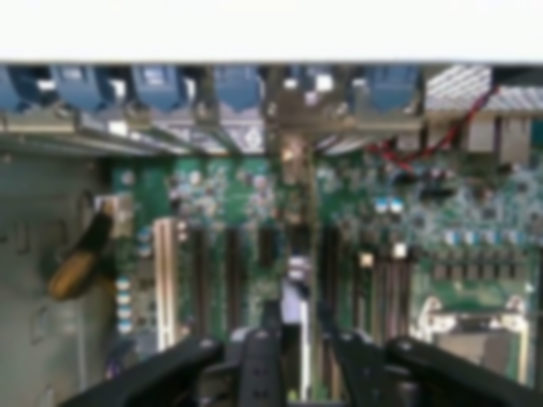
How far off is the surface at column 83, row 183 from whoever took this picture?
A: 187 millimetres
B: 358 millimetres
A
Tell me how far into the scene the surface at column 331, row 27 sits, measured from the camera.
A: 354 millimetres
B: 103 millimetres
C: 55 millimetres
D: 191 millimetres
C
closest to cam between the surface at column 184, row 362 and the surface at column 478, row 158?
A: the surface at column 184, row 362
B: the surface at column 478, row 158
A
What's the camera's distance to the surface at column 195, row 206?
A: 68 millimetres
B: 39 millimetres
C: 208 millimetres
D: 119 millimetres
C
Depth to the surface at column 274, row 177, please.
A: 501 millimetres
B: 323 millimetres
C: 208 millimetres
C
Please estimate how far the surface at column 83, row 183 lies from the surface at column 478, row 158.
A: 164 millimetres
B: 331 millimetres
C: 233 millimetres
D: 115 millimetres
C
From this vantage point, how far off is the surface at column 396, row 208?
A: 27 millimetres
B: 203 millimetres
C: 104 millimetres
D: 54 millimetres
B
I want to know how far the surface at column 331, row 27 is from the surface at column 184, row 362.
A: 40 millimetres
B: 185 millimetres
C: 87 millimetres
C
